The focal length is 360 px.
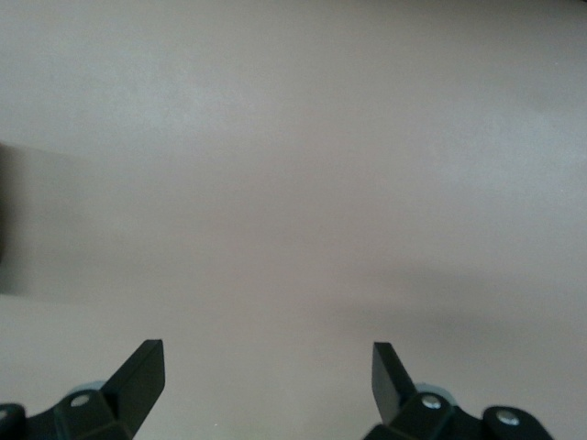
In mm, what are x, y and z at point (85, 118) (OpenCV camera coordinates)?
(-338, -166, 567)

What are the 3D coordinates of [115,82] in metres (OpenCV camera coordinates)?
(-0.286, -0.219, 0.557)

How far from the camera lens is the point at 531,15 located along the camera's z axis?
52.2cm

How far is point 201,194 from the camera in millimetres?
579

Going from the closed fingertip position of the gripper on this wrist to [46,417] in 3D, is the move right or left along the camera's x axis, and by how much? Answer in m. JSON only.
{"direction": "left", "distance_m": 0.064}

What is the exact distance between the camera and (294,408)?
62.9cm

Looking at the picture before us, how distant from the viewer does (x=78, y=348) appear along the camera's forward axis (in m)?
0.627

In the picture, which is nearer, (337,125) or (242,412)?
(337,125)

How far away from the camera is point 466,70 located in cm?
53.6

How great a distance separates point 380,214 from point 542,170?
0.263m

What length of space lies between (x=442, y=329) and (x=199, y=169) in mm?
486

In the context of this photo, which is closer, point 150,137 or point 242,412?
point 150,137

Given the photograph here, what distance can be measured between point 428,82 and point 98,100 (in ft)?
1.705

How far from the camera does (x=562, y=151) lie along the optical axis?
0.549m

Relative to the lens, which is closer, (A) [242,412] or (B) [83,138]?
(B) [83,138]

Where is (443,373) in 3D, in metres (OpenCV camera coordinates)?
(0.256, 0.264, 0.610)

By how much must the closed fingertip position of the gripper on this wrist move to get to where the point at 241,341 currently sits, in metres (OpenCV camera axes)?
(-0.083, 0.148, 0.450)

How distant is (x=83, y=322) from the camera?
0.619 meters

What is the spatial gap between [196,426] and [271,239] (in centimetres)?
37.7

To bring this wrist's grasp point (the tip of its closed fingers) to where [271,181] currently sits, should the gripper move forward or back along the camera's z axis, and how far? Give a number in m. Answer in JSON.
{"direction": "forward", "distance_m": 0.408}

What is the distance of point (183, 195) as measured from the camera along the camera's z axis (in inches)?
22.83

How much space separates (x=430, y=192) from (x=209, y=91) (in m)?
0.384

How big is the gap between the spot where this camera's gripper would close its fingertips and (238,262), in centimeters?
43.8

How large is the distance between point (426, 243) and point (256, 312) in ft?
1.001

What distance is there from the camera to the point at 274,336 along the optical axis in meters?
0.611
